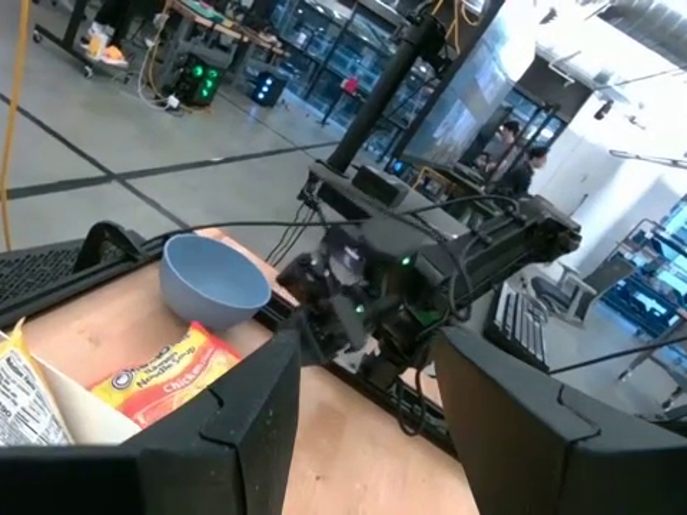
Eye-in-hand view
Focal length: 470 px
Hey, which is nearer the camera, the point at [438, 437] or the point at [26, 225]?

the point at [438, 437]

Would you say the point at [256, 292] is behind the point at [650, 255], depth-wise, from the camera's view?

nope

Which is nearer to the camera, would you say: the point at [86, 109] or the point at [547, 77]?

the point at [86, 109]

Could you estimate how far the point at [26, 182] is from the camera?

about 2.11m

